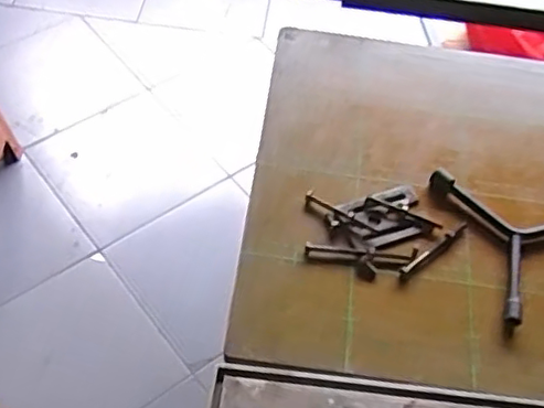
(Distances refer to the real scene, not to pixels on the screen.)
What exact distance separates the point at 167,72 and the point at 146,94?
0.361ft

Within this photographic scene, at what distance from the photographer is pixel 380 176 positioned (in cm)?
63.9

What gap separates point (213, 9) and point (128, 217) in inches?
30.57

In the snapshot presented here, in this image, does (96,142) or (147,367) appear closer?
(147,367)

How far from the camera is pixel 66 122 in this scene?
180.5cm

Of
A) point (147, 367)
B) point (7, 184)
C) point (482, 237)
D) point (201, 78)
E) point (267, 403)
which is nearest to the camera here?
point (267, 403)

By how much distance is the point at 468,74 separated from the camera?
751 mm

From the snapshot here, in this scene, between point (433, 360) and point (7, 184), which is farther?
point (7, 184)

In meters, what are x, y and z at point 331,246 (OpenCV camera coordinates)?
(0.052, 0.037, 0.589)

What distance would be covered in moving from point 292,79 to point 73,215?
3.567ft

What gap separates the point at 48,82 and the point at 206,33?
0.474 meters

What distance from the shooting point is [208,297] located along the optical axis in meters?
1.563

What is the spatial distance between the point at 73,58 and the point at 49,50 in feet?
0.256

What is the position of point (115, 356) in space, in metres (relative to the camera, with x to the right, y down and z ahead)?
(-0.347, 0.339, 1.482)

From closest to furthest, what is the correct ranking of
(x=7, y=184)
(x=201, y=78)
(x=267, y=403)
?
(x=267, y=403)
(x=7, y=184)
(x=201, y=78)

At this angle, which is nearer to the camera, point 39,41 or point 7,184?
point 7,184

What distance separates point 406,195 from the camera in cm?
62.1

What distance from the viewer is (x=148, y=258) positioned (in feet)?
5.288

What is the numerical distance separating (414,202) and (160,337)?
100.2 cm

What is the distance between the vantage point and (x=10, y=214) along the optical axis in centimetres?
164.8

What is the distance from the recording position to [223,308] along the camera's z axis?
154.4 cm

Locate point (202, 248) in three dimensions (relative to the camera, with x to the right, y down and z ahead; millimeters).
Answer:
(-168, 108, 1630)

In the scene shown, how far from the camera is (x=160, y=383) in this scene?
4.726ft
